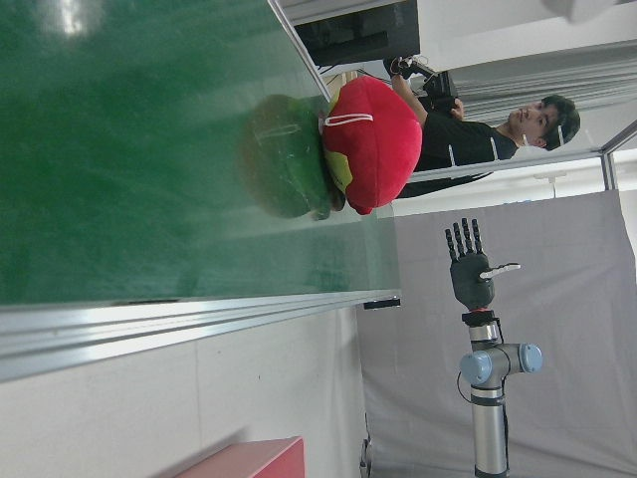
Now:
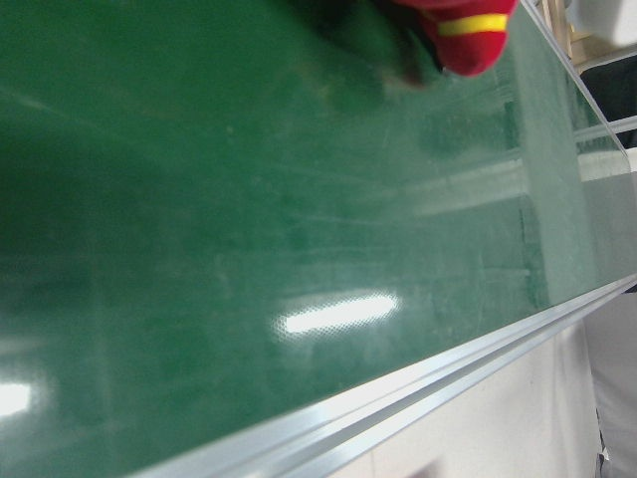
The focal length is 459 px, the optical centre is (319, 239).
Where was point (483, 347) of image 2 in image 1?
[296, 297]
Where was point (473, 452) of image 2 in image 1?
[271, 425]
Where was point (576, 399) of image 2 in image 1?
[349, 393]
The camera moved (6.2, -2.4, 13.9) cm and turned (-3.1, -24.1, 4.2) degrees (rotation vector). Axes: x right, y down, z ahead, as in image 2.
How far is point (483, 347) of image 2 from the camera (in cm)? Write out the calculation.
Match in image 1: (296, 297)
Lens distortion: small
Corrected for the turn = (296, 297) rotated by (3.1, 24.1, -4.2) degrees = (501, 269)
Shift in y = 269 - 347 = -78 px
Pixels from centre = 269 - 239 = 30 px
Depth = (focal length * move down - pixels from centre * move ahead) / shift = (459 * (-2.4) - 30 * 13.9) / (-78) = (-1101.6 - 417) / (-78) = -1518.6 / (-78) = 19.5 cm
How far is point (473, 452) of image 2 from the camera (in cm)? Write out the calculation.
Match in image 1: (271, 425)
Lens distortion: small
Corrected for the turn = (271, 425) rotated by (3.1, 24.1, -4.2) degrees = (482, 401)
Shift in y = 401 - 452 = -51 px
Pixels from centre = 401 - 239 = 162 px
Depth = (focal length * move down - pixels from centre * move ahead) / shift = (459 * (-2.4) - 162 * 13.9) / (-51) = (-1101.6 - 2251.8) / (-51) = -3353.4 / (-51) = 65.8 cm
